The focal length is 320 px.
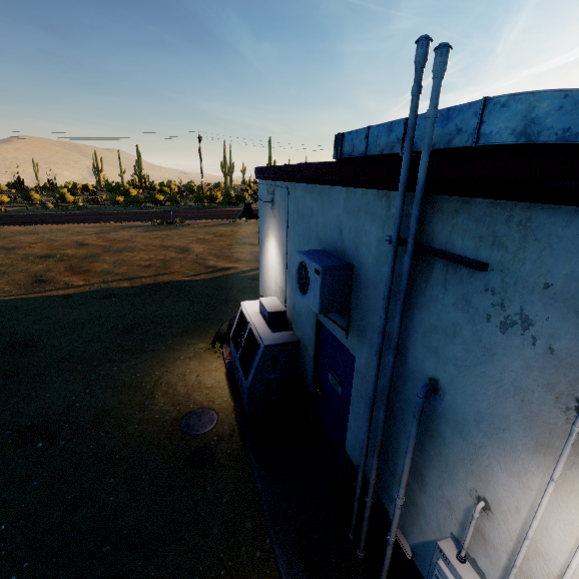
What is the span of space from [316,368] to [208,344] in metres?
3.97

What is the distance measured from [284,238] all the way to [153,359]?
15.4ft

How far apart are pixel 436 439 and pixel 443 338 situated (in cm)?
83

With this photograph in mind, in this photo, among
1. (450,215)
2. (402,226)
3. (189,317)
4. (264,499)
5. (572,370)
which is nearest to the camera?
(572,370)

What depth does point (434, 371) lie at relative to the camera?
247 cm

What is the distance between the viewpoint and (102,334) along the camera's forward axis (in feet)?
30.0

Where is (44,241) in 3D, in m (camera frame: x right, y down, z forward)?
(-15.67, -3.02, 20.33)

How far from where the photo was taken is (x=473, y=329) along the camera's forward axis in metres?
2.11

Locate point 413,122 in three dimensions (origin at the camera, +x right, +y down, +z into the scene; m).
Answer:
(0.89, -1.20, 2.35)

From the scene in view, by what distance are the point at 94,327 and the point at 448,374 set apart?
1001cm

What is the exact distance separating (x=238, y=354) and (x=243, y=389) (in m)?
0.73

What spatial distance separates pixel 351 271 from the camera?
344 cm

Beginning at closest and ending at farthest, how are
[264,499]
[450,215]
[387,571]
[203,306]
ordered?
[450,215] → [387,571] → [264,499] → [203,306]

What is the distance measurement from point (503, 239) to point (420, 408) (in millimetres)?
1370

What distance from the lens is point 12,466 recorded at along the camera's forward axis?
4942 millimetres

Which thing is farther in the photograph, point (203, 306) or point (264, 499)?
point (203, 306)

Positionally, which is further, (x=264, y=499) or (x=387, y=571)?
(x=264, y=499)

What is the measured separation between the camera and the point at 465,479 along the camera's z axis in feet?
7.41

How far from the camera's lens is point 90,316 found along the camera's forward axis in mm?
10148

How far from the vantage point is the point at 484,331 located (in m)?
2.03

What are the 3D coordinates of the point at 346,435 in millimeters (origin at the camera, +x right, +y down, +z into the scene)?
(742, 1919, 4180)

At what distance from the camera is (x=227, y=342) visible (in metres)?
8.30

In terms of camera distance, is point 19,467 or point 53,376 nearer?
point 19,467
